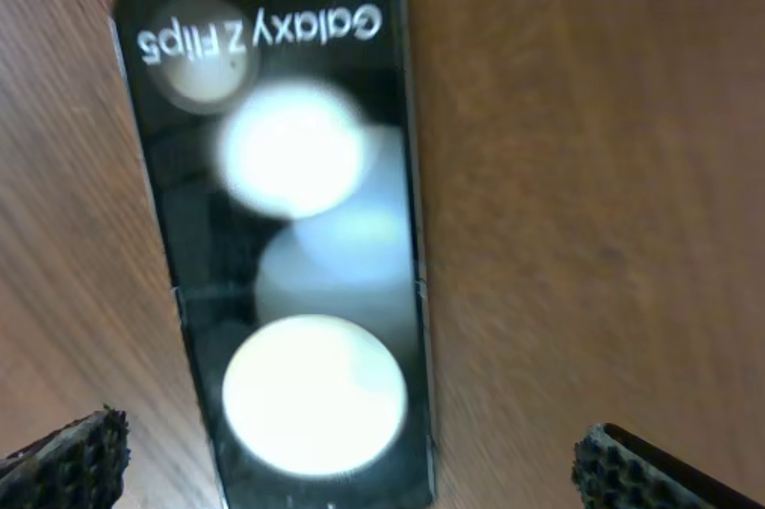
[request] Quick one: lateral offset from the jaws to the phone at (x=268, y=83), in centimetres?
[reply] left by 2.3 centimetres
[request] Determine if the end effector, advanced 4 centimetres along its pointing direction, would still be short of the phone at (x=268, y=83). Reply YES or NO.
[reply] YES
